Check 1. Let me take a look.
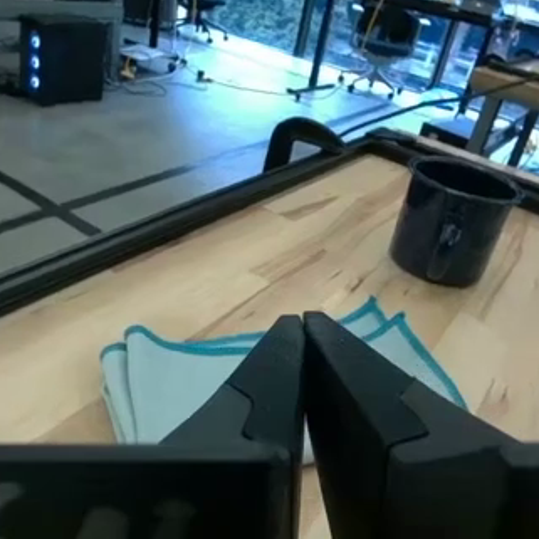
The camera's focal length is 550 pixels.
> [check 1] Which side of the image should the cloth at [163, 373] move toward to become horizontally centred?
Right
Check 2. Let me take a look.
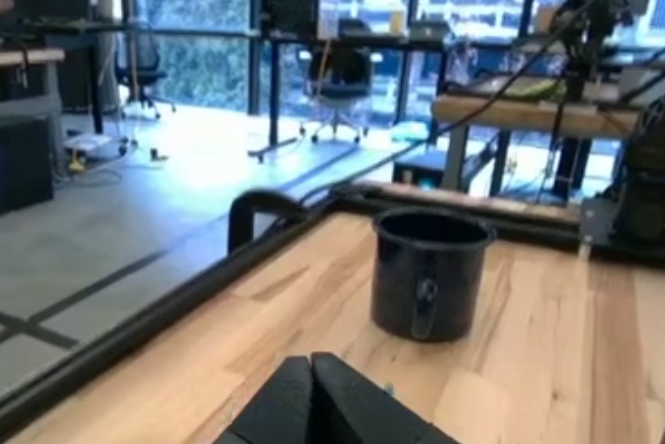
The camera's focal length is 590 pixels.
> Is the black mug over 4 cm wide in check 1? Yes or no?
Yes
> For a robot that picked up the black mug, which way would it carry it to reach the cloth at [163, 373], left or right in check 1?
Left
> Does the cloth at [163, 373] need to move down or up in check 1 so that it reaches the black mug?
Up
